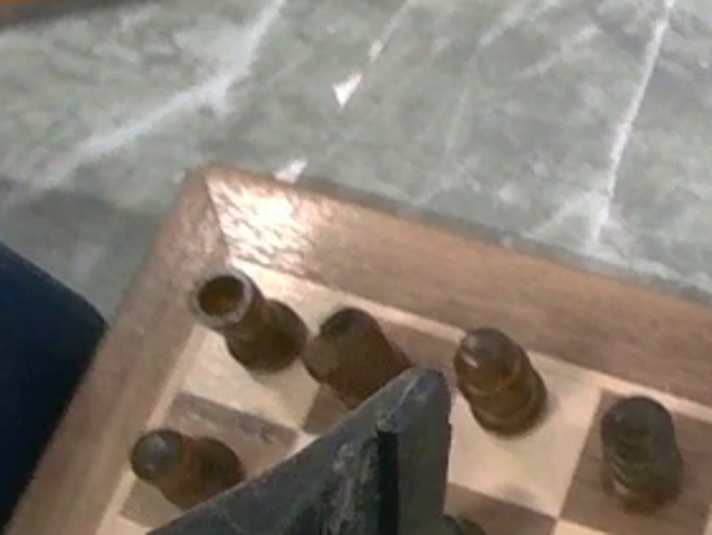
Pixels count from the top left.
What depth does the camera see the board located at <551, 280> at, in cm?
25.2cm
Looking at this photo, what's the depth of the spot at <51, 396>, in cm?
27.5cm
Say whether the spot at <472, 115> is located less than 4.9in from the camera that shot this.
no
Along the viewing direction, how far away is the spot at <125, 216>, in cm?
31.7cm
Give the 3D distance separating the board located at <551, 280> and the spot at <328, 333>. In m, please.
0.059m
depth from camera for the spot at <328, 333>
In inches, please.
8.7in
